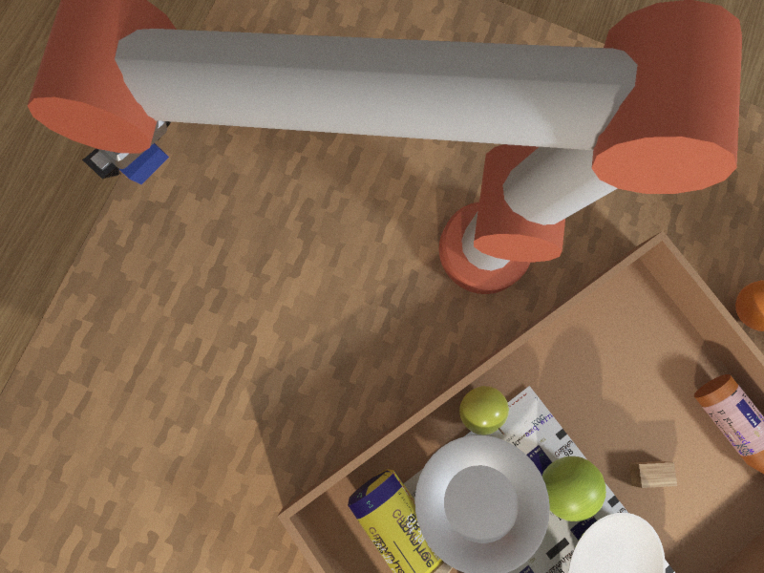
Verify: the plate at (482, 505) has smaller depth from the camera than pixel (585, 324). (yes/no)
yes
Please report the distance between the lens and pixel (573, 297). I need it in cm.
79.8 centimetres
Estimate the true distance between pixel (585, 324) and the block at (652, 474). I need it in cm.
20.7 centimetres
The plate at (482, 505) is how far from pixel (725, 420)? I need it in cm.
33.9 centimetres
